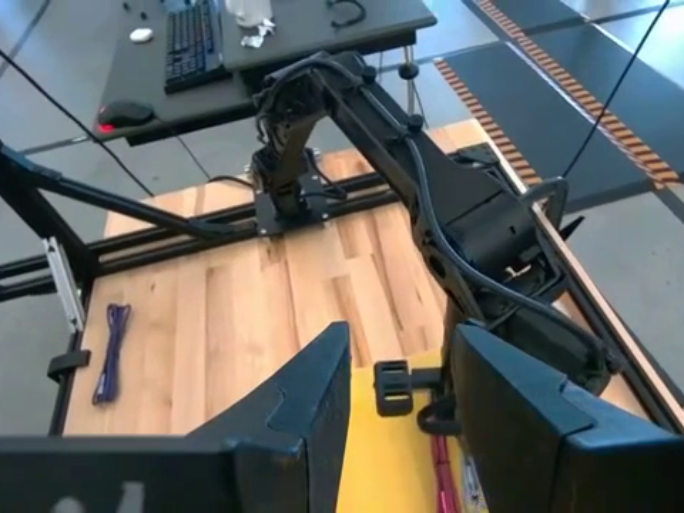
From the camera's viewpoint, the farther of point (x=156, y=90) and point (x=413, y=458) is point (x=156, y=90).
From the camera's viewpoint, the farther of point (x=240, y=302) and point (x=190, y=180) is point (x=190, y=180).
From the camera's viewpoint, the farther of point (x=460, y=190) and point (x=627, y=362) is point (x=627, y=362).
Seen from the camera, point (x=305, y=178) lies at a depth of 0.826 metres.
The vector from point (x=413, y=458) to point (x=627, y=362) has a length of 0.296 metres.
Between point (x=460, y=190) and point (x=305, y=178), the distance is 0.520 metres.
